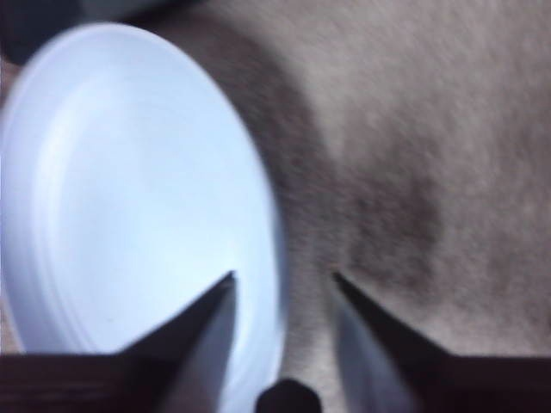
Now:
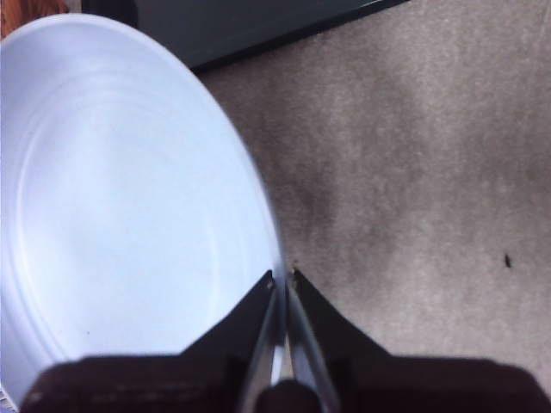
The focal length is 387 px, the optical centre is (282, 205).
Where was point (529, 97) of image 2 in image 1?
out of view
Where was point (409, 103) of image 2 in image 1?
[414, 75]
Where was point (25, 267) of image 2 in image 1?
out of view
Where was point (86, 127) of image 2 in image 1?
out of view
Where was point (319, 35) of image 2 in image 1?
out of view
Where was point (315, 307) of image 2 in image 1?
on the gripper
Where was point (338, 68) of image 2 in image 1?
[310, 19]
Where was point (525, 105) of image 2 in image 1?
out of view
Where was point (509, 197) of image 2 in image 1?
out of view
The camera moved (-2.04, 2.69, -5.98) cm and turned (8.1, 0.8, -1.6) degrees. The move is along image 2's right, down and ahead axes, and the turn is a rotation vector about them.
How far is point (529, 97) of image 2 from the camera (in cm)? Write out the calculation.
Match in image 1: out of view, so can't triangulate
Depth by eye ≈ 16.1 cm
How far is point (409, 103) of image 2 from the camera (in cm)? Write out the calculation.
Match in image 1: (414, 75)
Lens distortion: small
With the camera's turn undone = (414, 75) rotated by (-8.1, -0.8, 1.6) degrees = (406, 137)
Shift in y = 137 - 103 = 34 px
Pixels from centre = 137 - 205 = -68 px
Depth = (focal length · move down - pixels from centre · move ahead) / shift = (387 · 2.69 - (-68) · (-5.98)) / 34 = (1041.03 - 406.64) / 34 = 634.39 / 34 = 18.7 cm
